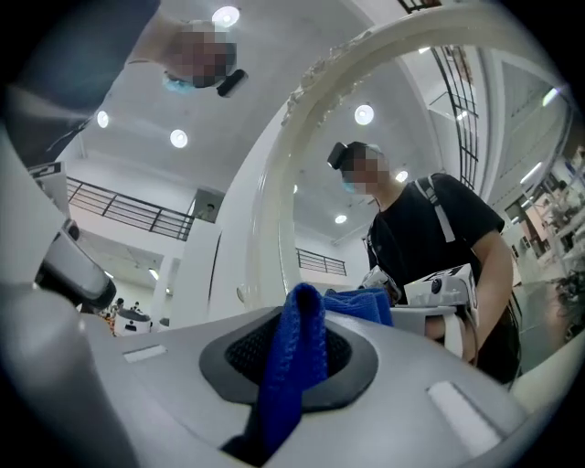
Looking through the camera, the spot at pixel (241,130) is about 9.9 feet away.
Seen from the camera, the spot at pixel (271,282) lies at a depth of 0.5 feet.
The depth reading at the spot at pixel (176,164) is 10.9 feet.
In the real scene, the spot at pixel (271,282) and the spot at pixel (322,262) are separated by 18.8 feet, point to point.
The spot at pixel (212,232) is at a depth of 3.6 feet.
